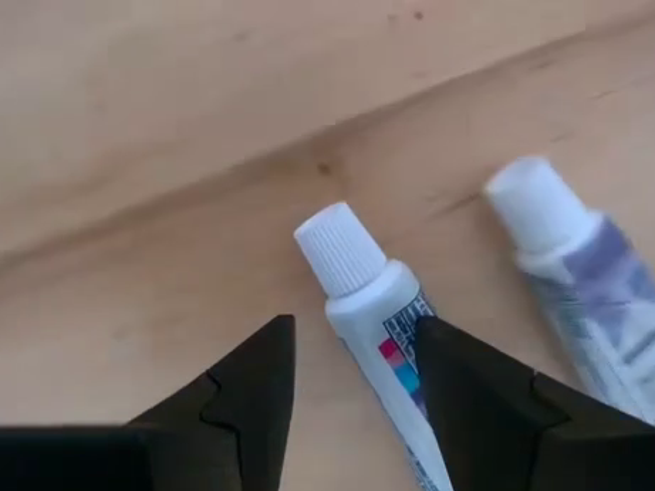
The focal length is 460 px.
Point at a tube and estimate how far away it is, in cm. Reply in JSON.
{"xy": [648, 373], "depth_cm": 11.5}
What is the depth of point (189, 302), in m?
0.126
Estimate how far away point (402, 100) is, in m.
0.118
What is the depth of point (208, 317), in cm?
12.6
